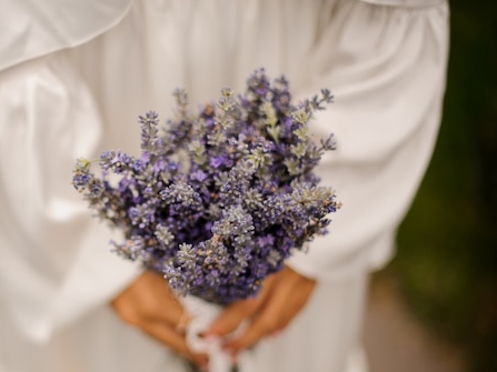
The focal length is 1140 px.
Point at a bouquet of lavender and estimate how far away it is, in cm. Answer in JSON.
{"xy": [218, 191], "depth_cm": 90.7}
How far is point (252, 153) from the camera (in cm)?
87.4
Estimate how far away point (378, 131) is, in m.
1.069
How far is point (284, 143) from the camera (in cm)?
92.2
